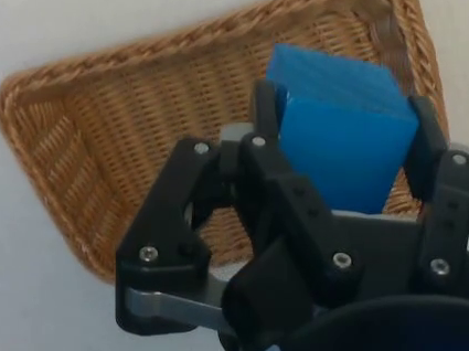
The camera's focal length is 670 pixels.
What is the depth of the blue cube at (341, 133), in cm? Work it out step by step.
Actual size ≈ 4.0 cm
Endpoints: (281, 120), (408, 148)
Size in the image = √((408 - 281)² + (148 - 120)²) = 130 px
Depth = focal length × actual size / size in the image = 670 × 4.0 / 130 = 20.6 cm
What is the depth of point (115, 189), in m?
0.555
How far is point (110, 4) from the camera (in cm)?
48.3
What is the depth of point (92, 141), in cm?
53.1
